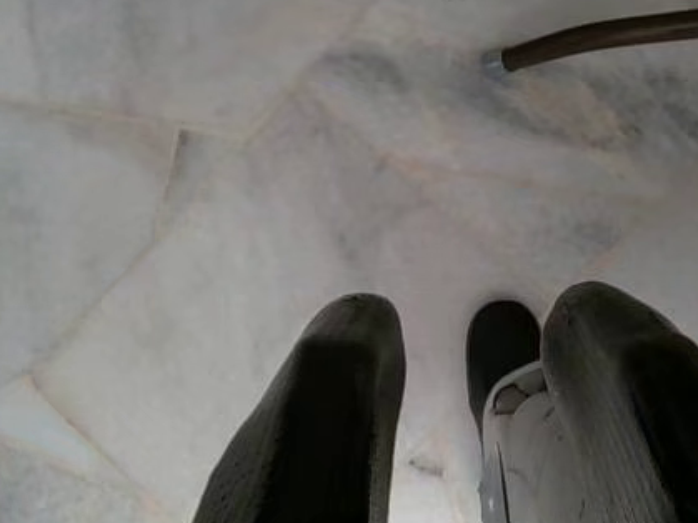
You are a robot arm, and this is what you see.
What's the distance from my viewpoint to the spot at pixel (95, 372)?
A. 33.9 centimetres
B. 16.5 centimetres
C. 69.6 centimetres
C.
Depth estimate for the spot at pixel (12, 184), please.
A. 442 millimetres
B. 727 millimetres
B.
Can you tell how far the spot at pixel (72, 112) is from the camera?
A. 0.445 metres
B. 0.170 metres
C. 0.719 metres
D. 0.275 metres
C.
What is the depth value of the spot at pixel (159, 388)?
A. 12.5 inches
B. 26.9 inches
B.
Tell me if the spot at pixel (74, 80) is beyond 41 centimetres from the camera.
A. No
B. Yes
B.
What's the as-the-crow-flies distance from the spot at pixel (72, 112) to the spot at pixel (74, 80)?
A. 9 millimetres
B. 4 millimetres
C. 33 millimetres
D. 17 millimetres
C.
